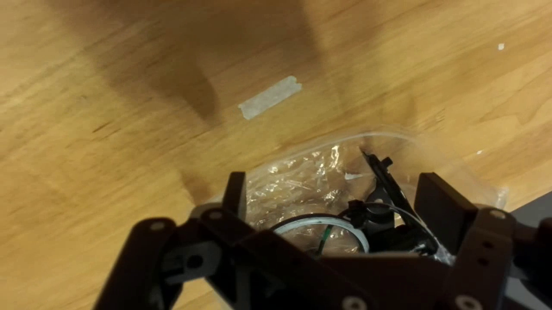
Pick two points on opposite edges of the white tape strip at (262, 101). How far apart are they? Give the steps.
Physical size ≈ 4.0 cm
Endpoints: (242, 113), (297, 81)
Size in the image = √((297 - 242)² + (113 - 81)²) = 64 px
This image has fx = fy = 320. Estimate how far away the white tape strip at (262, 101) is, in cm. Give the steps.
Distance = focal length × physical size / size in the image = 320 × 4.0 / 64 = 20.0 cm
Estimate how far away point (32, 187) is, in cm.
18.8
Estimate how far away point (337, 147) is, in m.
0.242
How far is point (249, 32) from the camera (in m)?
0.172
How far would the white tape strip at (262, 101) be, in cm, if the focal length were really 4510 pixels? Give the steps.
Distance = focal length × physical size / size in the image = 4510 × 4.0 / 64 = 281.9 cm
